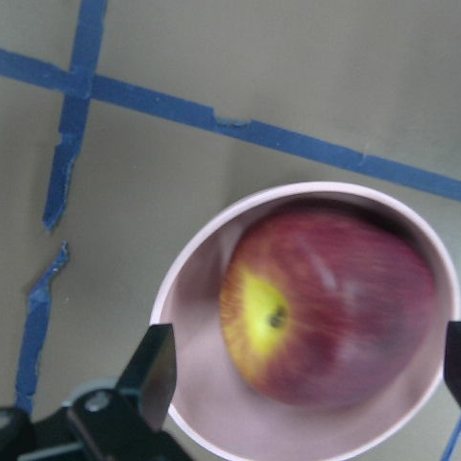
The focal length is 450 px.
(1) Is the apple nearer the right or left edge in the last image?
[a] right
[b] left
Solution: a
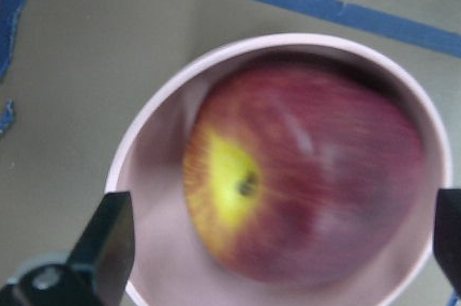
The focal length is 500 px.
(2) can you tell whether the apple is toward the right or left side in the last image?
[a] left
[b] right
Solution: b
